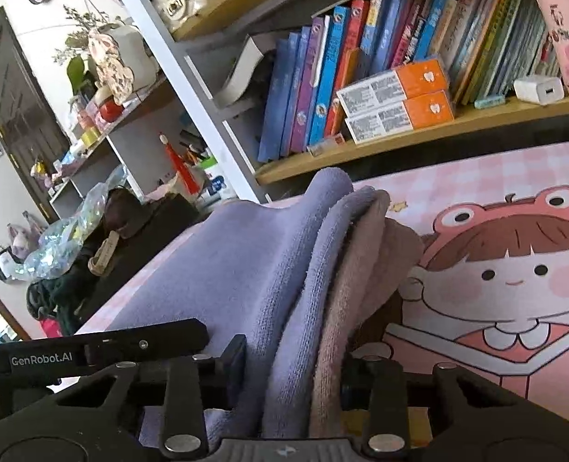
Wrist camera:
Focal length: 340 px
The point at x=437, y=261 lies at roughly 23 centimeters from the camera.
The camera depth at the point at x=184, y=142 is 88 centimeters.
Straight-line distance, the point at x=184, y=142 to the point at x=437, y=261: 79 centimeters.
Taking depth into account, the point at x=25, y=279 and the point at x=394, y=348 are 81 centimeters apart.
Along the camera's viewing axis, the point at x=394, y=348 is 19 centimeters out.
The segment joining the point at x=171, y=347 and the point at x=546, y=179 has a length of 32 centimeters.
